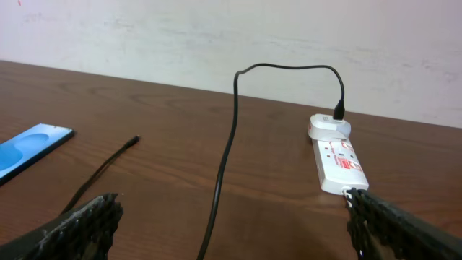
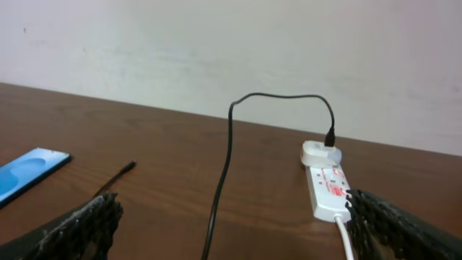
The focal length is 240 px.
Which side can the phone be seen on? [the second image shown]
left
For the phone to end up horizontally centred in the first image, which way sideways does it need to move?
right
